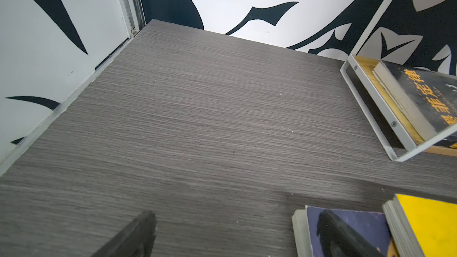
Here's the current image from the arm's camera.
Going 30 cm along the direction the fingers point: short of the black book @ (431, 95) still?
Nope
The black book @ (431, 95) sits on which side of the fingers, left or right? Answer in a sentence.
To reach the black book @ (431, 95), the hand has to go right.
Say how the jaws should travel, in their own frame, to arrive at the yellow cover @ (432, 227). I need it in cm. Answer in a sentence.
In the end effector's own frame, reaching the yellow cover @ (432, 227) takes a move of 17.6 cm to the right, 5.8 cm down and 3.2 cm forward.
In the wrist camera's image, what's the vertical gap between the black book @ (431, 95) and the gripper's pointing direction? I need it in cm. Answer in a sentence.
In the tool frame, the up-or-down offset from the tool line to the black book @ (431, 95) is 1.0 cm up.
